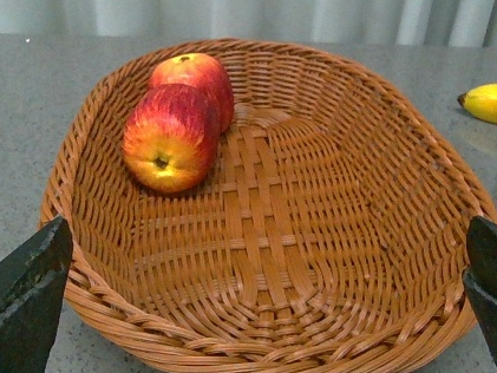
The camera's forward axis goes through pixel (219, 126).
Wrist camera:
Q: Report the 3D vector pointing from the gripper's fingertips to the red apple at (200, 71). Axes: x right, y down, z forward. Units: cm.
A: [-2.3, -6.3, 25.8]
